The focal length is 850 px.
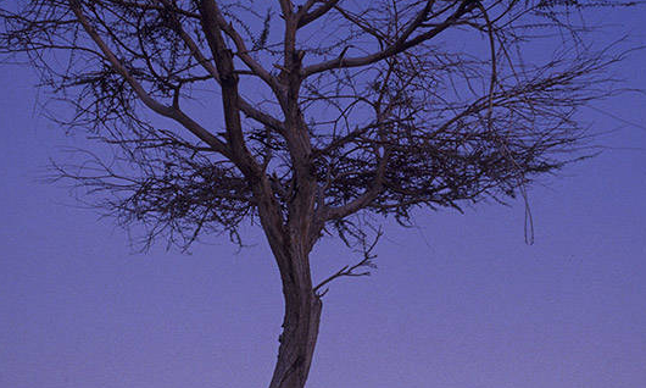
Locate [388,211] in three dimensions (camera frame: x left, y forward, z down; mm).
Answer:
(-667, 8790, 177)

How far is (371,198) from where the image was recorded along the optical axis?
8.25 meters

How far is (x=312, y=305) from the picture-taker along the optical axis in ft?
23.6

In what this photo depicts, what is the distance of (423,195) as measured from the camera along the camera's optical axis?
852 cm

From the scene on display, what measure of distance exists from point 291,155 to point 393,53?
4.08 feet

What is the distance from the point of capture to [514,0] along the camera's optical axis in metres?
6.18

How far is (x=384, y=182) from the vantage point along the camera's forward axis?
839 cm

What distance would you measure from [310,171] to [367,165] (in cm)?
131

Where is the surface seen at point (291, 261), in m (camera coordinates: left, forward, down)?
(0.26, 7.09, 0.56)

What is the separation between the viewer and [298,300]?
7039mm

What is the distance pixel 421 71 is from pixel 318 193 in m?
1.48

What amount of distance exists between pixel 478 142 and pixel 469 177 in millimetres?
581

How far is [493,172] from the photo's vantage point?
804cm

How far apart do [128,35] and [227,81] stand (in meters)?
1.47

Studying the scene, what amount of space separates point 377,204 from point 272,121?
156 cm

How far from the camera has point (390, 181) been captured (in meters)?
8.43

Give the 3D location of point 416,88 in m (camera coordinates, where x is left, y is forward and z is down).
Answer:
(-0.88, 8.02, -1.00)

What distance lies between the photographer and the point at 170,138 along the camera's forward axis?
8.14m
